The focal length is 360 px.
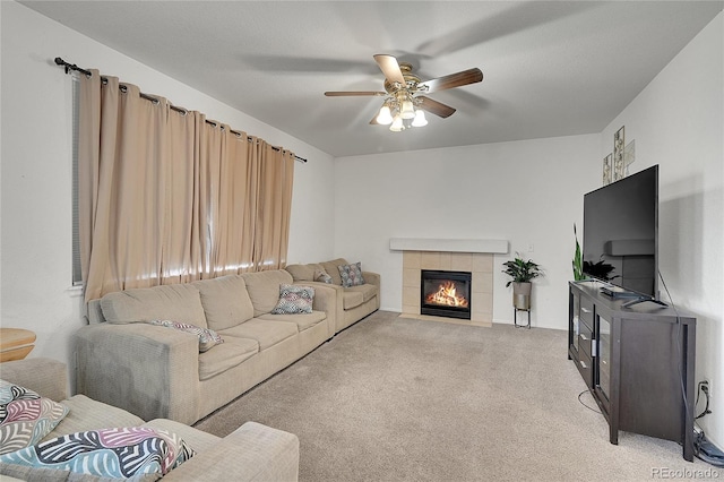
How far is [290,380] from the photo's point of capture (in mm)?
3152

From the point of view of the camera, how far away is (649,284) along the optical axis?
94.0 inches

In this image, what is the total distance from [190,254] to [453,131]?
136 inches

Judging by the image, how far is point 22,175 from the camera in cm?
226

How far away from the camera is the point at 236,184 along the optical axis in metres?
3.92

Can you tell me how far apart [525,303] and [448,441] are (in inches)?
126

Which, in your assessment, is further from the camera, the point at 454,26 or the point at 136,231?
the point at 136,231

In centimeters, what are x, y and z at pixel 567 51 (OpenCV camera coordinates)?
(151, -139, 266)

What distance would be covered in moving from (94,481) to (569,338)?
4132mm

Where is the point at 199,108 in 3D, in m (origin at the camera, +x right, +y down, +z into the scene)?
(-1.59, -1.30, 3.55)

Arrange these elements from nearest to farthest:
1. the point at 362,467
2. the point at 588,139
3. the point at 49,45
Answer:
the point at 362,467 → the point at 49,45 → the point at 588,139

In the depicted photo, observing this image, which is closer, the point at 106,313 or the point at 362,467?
the point at 362,467

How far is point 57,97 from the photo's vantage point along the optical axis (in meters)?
2.44

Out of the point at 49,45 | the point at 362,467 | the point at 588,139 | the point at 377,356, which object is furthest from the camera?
the point at 588,139

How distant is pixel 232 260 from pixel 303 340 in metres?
1.15

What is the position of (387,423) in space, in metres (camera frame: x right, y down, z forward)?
(0.17, 1.24, 2.46)

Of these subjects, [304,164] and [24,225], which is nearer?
[24,225]

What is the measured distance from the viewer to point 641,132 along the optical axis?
11.0 feet

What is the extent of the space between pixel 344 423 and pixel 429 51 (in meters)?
2.71

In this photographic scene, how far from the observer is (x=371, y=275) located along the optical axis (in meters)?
5.90

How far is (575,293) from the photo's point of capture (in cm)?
356

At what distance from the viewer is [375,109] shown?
3869mm

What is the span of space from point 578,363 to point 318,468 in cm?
261
